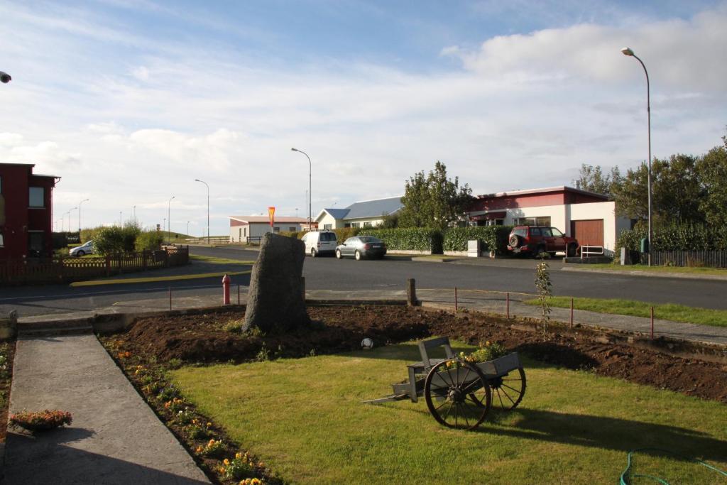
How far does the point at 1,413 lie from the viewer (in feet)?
21.7

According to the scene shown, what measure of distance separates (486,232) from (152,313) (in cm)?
2516

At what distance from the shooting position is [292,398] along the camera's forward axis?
7117 mm

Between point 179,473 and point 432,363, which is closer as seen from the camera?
point 179,473

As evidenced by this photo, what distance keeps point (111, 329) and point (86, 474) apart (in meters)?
7.64

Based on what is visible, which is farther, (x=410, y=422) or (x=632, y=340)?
(x=632, y=340)

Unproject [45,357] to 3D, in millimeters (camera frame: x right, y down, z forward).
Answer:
(-5048, 1827, 9211)

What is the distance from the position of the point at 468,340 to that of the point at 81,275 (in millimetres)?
18489

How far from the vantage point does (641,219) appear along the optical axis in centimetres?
3247

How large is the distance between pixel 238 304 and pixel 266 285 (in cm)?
382

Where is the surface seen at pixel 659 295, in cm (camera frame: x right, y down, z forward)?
(820, 145, 1603)

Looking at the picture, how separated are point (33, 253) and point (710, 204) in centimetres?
3435

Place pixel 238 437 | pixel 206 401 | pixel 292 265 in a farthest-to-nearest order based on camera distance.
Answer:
pixel 292 265
pixel 206 401
pixel 238 437

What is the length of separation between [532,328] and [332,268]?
18448 mm

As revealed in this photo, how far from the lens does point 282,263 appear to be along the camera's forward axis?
10539 millimetres

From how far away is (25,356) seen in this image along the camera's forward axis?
9312 mm

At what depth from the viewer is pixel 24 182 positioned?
1161 inches

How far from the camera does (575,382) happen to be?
24.8 feet

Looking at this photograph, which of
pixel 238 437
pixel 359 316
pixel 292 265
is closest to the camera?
pixel 238 437

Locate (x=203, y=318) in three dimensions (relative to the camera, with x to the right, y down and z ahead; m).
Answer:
(-3.43, 1.63, 12.41)

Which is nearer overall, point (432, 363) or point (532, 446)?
point (532, 446)

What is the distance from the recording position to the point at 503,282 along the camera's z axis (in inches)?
782

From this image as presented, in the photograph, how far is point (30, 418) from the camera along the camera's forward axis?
573 cm
